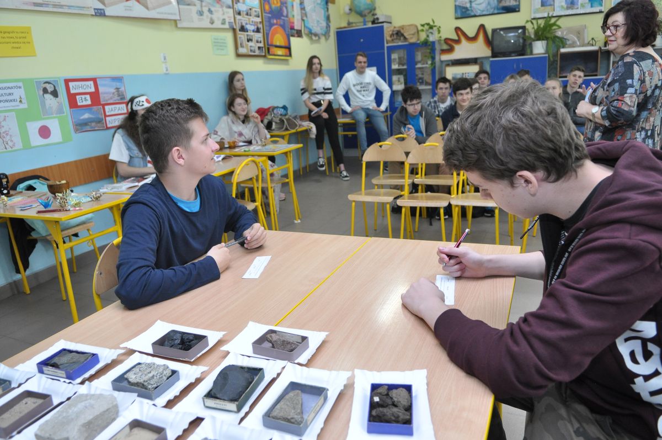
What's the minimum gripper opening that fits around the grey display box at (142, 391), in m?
0.07 metres

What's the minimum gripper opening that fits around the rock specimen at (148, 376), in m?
0.06 metres

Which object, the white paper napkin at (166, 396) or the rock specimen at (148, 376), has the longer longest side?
the white paper napkin

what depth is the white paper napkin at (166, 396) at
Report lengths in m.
1.19 metres

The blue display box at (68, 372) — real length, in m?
0.12 metres

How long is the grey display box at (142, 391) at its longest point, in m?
0.12 metres

